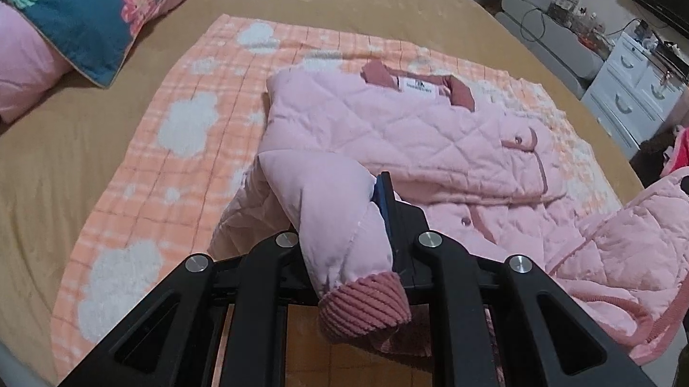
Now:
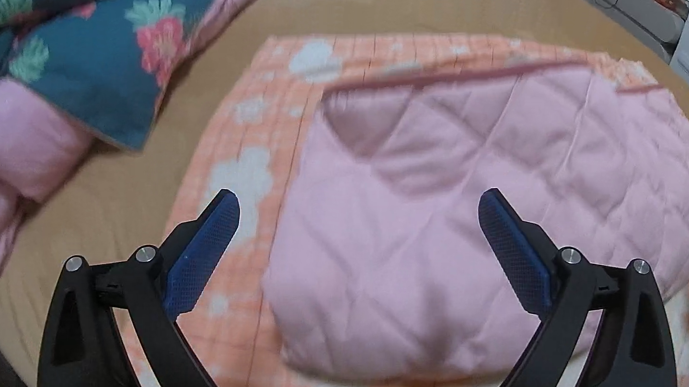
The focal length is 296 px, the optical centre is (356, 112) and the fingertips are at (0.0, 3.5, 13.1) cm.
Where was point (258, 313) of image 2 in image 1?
[202, 202]
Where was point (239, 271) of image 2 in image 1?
[190, 172]
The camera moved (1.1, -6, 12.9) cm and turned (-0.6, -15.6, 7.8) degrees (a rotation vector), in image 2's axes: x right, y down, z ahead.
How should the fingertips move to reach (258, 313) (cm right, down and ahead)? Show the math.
Same point in image 1: (202, 202)
Lens distortion: too large to triangulate
Depth ≈ 20.7 cm
Right of the camera ≈ -8.8 cm
Down from the camera ≈ 18.0 cm
From the fingertips = (right, down, depth) - fingertips = (-8.8, 18.0, 20.7) - (0.0, 3.5, 13.1) = (-8.8, 14.5, 7.6) cm
Would closing now pinch that exact spot? no
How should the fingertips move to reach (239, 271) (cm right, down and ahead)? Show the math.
Same point in image 1: (190, 172)
Lens distortion: too large to triangulate
Depth ≈ 24.2 cm
Right of the camera ≈ -11.5 cm
Down from the camera ≈ 15.6 cm
From the fingertips = (right, down, depth) - fingertips = (-11.5, 15.6, 24.2) - (0.0, 3.5, 13.1) = (-11.5, 12.1, 11.1) cm
Would closing now pinch that exact spot? no
